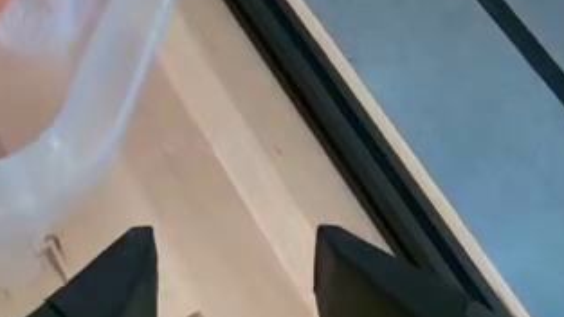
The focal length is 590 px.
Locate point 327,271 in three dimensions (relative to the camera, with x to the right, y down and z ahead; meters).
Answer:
(0.007, 0.019, 0.100)

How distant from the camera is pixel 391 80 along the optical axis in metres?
1.34

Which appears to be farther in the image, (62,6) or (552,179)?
(552,179)

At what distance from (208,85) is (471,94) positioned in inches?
47.01

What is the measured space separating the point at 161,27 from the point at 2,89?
86 mm

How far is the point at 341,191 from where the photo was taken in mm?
302

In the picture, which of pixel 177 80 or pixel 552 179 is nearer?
pixel 177 80

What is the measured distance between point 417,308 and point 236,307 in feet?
0.63

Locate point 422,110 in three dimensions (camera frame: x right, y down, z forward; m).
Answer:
(0.294, -0.103, 1.334)

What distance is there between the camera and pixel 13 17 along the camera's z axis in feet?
0.90

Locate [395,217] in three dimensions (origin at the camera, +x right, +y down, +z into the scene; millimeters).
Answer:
(52, 28, 291)

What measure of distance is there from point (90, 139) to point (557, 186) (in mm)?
1288

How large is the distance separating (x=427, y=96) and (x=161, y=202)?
1.16 m

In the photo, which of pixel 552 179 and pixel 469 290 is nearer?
pixel 469 290

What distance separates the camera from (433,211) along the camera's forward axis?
0.29 meters

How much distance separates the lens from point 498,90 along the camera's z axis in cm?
143.4

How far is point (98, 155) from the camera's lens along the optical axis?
10.35 inches

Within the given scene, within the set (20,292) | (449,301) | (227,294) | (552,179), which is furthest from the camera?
(552,179)

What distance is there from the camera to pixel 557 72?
1.53 meters

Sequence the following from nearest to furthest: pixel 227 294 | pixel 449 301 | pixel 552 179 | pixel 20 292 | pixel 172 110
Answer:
pixel 449 301, pixel 20 292, pixel 227 294, pixel 172 110, pixel 552 179

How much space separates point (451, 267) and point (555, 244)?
1122 mm

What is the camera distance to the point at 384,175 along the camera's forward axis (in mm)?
297

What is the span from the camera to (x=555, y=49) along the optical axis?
1.56m
